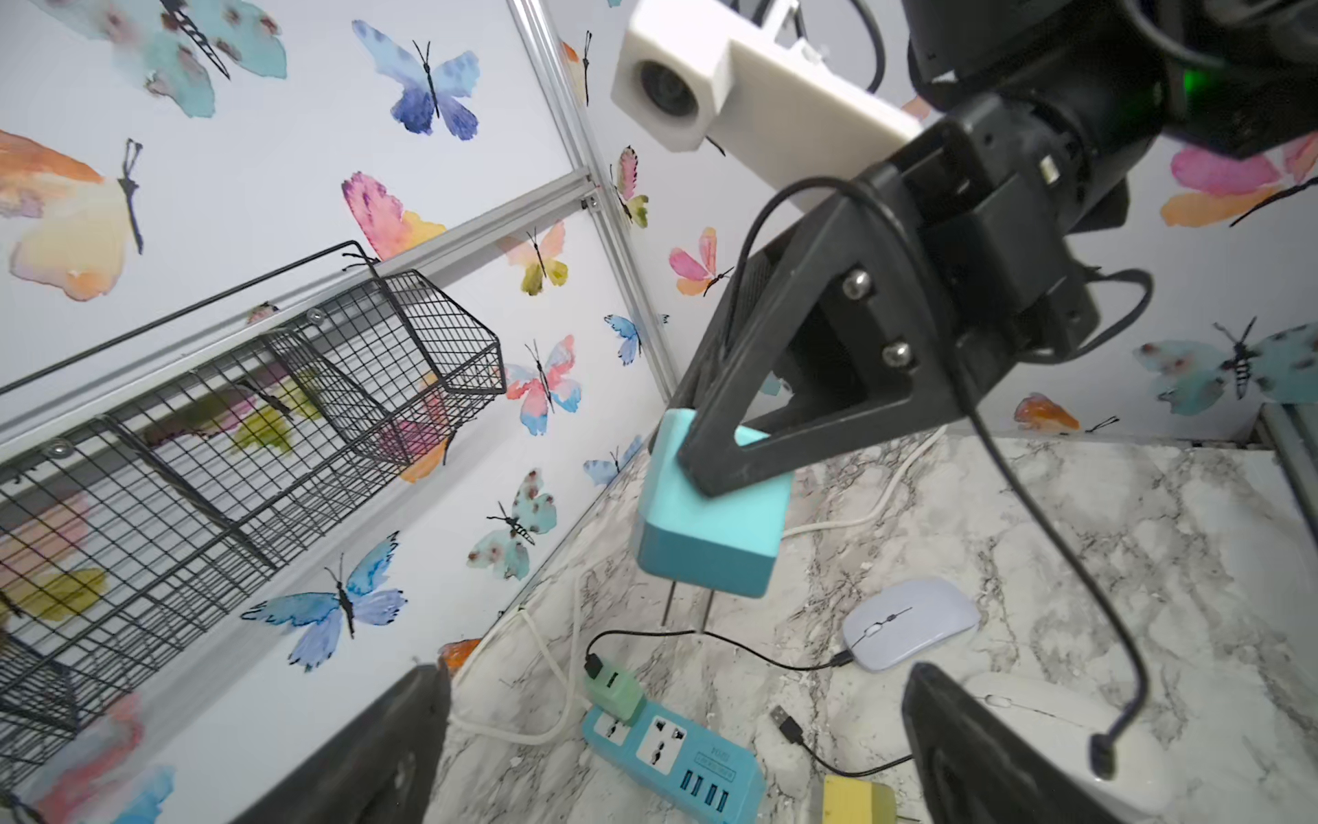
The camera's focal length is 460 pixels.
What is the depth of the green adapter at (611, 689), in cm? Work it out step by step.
Actual size ≈ 5.4 cm
Opposite edges: (586, 674), (641, 708)
Size in pixels = sqrt((641 - 586)^2 + (708 - 674)^2) = 65 px
Distance from the camera = focal length * actual size / size in pixels = 460 * 5.4 / 65 = 38.2 cm
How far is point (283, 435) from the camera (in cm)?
42.4
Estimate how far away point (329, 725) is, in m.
0.473
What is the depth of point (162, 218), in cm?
36.2
